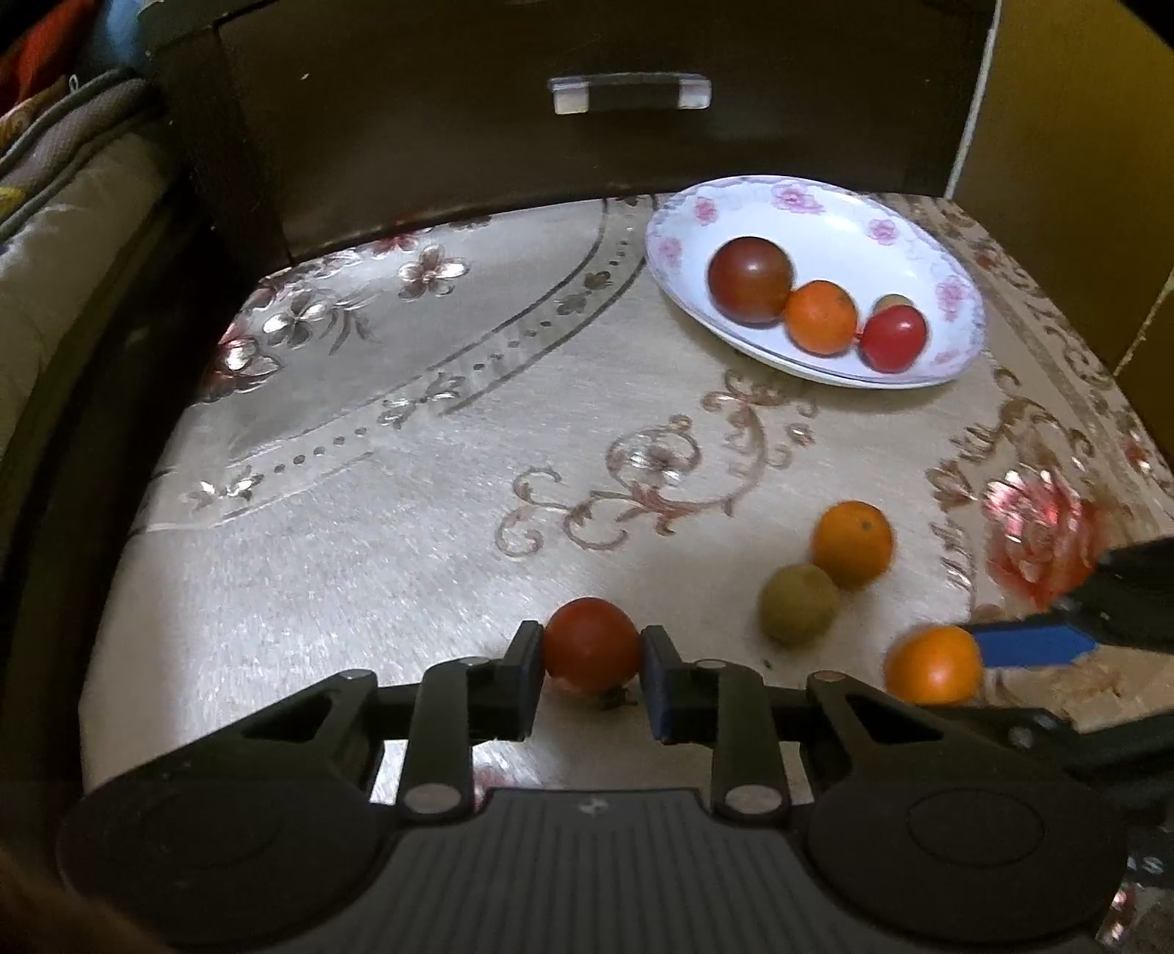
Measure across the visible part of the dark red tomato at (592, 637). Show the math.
Physical span ≈ 2.6 cm
Endpoints: (592, 597), (592, 692)
Span in the image = 692 - 597 = 95 px
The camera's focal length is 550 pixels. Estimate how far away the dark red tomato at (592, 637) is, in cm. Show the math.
Depth = focal length × physical span / span in the image = 550 × 2.6 / 95 = 15.1 cm
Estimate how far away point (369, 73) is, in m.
0.206
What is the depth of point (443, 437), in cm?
22.1
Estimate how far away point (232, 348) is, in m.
0.255
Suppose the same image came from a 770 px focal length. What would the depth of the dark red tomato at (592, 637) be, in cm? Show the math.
Depth = focal length × physical span / span in the image = 770 × 2.6 / 95 = 21.1 cm
